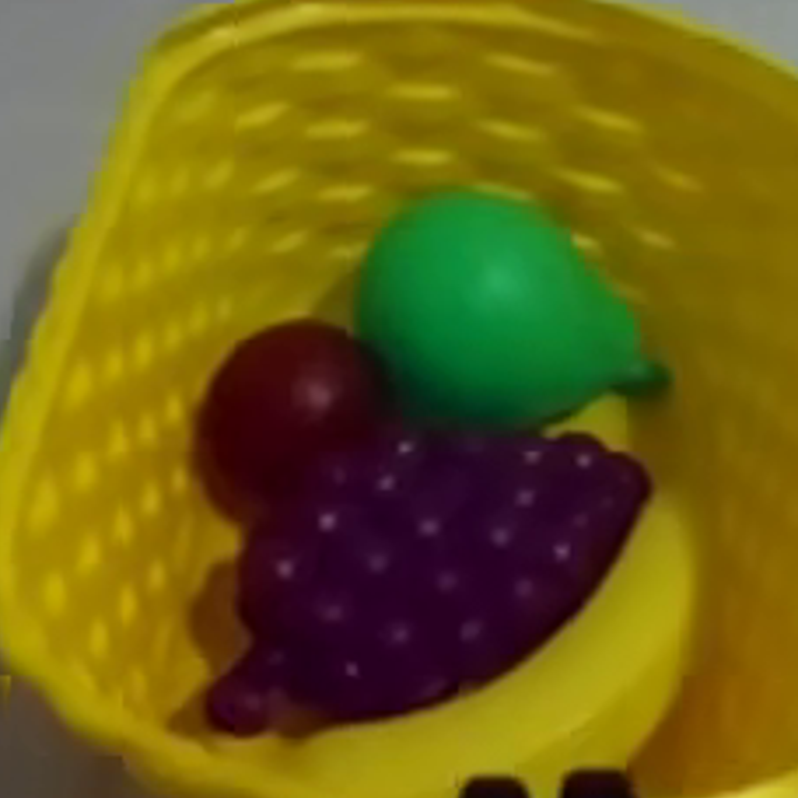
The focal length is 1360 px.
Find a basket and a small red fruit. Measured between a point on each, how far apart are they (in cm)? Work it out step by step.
Basket: at (355, 92), depth ~ 35.9 cm
Small red fruit: at (299, 383), depth ~ 33.9 cm
Offset in the image plane ~ 8.1 cm
Depth offset = 35.9 - 33.9 = 2.0 cm
Total distance = sqrt(offset in the image plane**2 + depth offset**2) = sqrt(8.1**2 + 2.0**2) = 8.3 cm
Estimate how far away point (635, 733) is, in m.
0.309
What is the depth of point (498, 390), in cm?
35.4
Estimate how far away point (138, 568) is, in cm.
30.2
